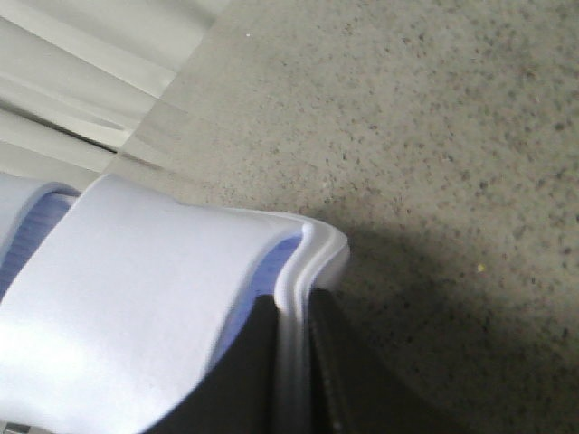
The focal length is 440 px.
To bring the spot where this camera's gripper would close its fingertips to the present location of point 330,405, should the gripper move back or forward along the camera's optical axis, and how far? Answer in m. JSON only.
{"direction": "back", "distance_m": 0.048}

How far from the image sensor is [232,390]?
7.3 cm

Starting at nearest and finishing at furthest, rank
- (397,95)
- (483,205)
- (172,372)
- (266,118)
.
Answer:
(172,372)
(483,205)
(397,95)
(266,118)

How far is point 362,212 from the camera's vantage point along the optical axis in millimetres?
219

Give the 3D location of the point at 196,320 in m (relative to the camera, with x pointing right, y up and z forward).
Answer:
(-0.028, -0.032, 0.127)

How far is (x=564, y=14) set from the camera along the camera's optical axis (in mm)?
160

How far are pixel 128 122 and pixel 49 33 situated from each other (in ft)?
0.657

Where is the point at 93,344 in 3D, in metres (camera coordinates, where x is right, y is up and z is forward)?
(-0.059, -0.041, 0.132)

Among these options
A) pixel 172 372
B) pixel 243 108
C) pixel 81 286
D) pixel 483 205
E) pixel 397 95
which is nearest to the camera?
pixel 172 372

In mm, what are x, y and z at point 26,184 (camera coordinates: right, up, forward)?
(-108, 9, 180)

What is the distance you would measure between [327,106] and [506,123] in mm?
131

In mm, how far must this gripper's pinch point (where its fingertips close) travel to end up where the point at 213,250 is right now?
39

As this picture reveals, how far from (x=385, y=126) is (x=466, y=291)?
99 millimetres

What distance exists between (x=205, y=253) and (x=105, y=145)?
0.834m

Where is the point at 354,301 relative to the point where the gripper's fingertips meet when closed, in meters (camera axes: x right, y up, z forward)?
(0.028, -0.012, 0.087)

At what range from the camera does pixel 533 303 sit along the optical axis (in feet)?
0.455

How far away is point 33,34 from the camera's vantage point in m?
0.646

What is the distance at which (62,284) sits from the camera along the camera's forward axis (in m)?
0.145

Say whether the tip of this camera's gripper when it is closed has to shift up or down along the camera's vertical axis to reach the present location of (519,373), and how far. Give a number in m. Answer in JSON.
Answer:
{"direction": "down", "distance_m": 0.018}

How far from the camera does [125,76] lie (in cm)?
70.1

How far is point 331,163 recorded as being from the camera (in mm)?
255

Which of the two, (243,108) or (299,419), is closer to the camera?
(299,419)

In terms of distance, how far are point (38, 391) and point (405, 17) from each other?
0.772 feet

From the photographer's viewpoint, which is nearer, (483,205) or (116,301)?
(116,301)

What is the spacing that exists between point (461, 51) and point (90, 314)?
181 mm

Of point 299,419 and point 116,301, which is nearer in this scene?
point 299,419

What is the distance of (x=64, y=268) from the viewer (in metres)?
0.149
